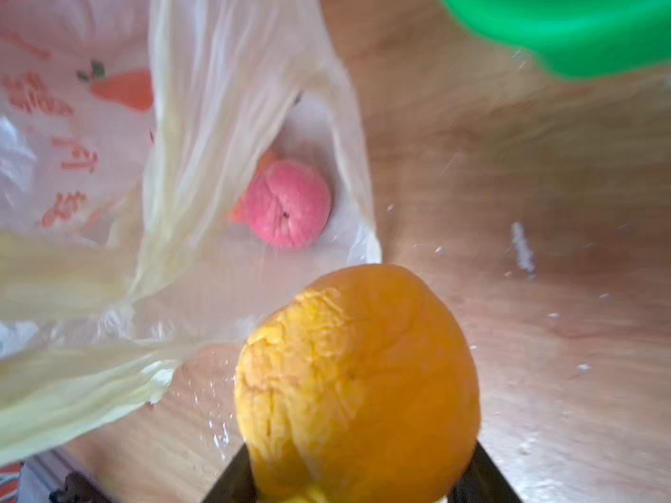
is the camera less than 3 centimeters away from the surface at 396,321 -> No
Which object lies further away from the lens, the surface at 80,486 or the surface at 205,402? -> The surface at 80,486
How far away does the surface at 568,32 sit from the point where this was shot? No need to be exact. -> ~9 centimeters
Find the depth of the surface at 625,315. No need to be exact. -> ~15 centimeters
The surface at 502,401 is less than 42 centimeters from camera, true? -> Yes
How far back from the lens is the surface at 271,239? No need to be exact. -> ~26 centimeters
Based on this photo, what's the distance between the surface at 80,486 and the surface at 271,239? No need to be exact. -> ~47 centimeters
